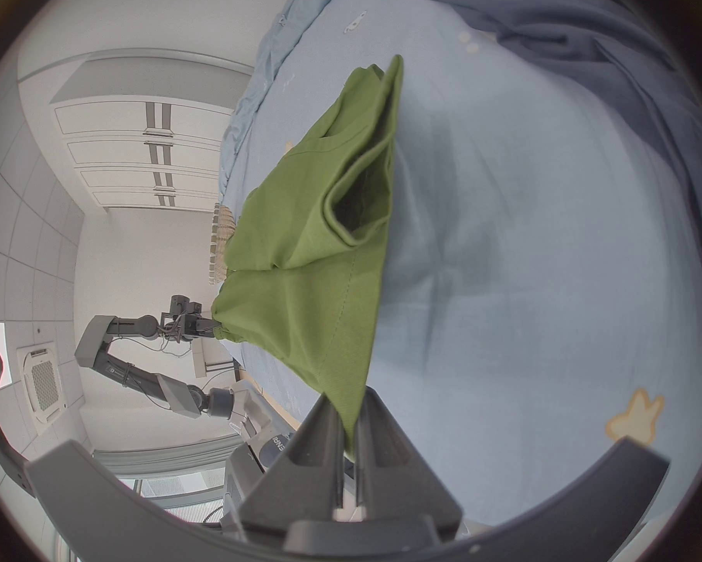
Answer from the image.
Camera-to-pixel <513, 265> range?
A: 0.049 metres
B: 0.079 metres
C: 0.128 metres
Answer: B
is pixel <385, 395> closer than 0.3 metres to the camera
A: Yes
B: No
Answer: A
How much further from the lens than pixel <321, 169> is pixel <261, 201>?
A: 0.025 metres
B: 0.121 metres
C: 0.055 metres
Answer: C
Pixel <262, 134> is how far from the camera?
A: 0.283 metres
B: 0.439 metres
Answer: B
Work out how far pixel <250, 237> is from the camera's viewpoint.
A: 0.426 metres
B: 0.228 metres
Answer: B
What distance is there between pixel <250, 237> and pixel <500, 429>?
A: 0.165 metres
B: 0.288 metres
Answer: B
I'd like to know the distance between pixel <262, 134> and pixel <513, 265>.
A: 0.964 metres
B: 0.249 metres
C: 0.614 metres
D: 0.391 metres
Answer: C
